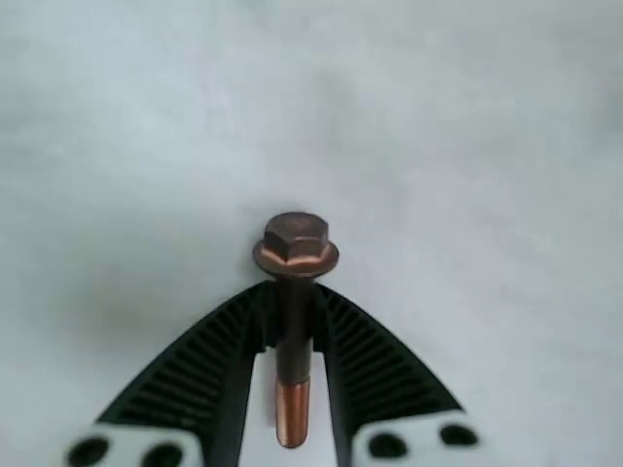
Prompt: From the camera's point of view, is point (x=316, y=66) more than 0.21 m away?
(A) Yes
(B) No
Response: (B)

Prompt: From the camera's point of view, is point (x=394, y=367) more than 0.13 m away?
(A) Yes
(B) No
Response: (B)

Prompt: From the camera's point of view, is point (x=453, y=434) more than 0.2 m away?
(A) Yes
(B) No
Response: (B)

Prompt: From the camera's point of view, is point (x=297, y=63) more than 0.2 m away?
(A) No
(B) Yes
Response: (A)

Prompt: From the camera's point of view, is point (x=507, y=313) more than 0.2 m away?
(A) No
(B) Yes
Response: (A)

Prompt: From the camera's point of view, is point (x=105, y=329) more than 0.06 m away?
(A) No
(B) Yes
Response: (B)

